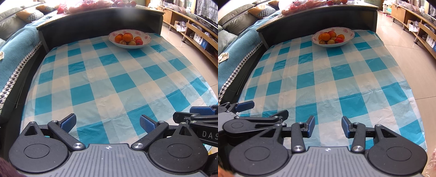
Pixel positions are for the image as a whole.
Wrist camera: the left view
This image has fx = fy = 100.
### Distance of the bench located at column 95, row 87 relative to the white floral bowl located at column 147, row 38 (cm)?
31.3

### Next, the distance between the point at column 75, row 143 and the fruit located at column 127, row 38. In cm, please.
36.4

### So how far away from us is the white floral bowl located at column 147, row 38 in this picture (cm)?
36.8

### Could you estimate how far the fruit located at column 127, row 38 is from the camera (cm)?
32.9

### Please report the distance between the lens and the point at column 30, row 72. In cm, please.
35.6

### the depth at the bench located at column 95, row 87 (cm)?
26.3

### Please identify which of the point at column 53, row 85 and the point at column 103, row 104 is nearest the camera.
point at column 103, row 104

